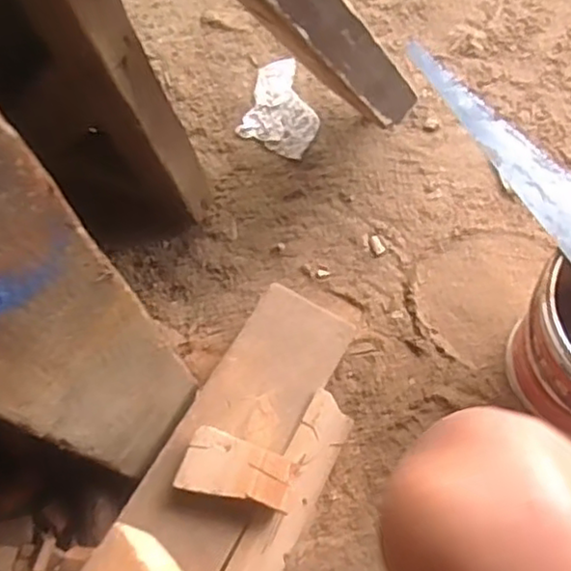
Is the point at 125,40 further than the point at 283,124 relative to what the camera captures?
No

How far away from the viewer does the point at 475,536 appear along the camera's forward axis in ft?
0.82

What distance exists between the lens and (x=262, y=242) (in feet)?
2.76

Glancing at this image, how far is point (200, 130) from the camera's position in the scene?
2.989 ft

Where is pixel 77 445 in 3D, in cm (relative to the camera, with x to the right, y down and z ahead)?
(-15.6, 12.0, 51.6)

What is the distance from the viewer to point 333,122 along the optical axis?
2.935 ft

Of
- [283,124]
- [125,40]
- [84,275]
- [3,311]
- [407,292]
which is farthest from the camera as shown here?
[283,124]

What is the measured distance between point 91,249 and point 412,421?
0.44 metres

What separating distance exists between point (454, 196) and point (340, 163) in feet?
0.50

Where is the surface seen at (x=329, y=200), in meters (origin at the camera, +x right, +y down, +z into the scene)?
(0.056, -0.108, 0.850)

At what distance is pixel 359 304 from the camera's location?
2.588 ft

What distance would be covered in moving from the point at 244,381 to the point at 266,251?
0.21 m

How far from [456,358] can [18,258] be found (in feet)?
1.75

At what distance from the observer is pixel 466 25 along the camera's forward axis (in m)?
0.94

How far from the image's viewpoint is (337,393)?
74.7 cm

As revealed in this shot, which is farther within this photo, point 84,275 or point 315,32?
point 315,32

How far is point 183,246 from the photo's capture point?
85.3cm

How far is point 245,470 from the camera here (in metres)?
0.62

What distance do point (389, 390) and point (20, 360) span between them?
1.460 feet

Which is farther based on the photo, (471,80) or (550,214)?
(471,80)

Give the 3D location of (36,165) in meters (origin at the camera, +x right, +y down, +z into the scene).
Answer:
(-0.117, -0.056, 0.324)

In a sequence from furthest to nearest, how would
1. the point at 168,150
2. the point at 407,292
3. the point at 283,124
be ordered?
the point at 283,124 → the point at 407,292 → the point at 168,150
